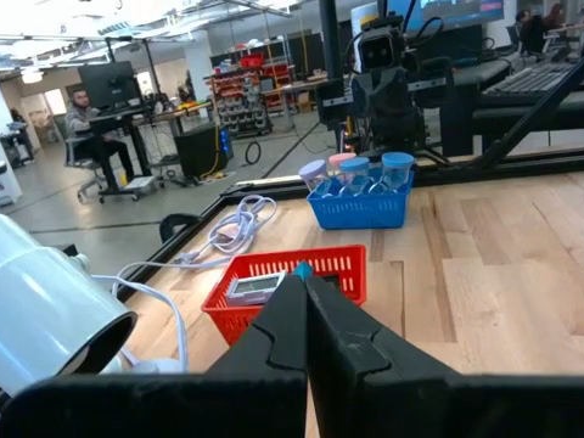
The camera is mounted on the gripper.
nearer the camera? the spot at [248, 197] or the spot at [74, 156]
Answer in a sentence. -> The spot at [248, 197] and the spot at [74, 156] differ in depth, and the closer of them is the spot at [248, 197].
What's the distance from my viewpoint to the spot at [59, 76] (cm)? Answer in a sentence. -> From the lens, the spot at [59, 76] is about 496.6 centimetres away.
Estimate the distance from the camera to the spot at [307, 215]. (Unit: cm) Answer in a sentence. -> The depth of the spot at [307, 215] is 70.4 centimetres.
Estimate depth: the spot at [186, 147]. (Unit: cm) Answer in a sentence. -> The depth at the spot at [186, 147] is 427.2 centimetres.
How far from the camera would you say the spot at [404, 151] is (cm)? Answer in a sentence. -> Judging by eye, the spot at [404, 151] is 71.7 centimetres from the camera.
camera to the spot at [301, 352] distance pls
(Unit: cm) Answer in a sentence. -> The camera is separated from the spot at [301, 352] by 6.6 centimetres.
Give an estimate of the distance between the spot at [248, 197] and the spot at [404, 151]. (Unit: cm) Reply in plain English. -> Straight-line distance, the spot at [248, 197] to the spot at [404, 151]: 29.9 centimetres.
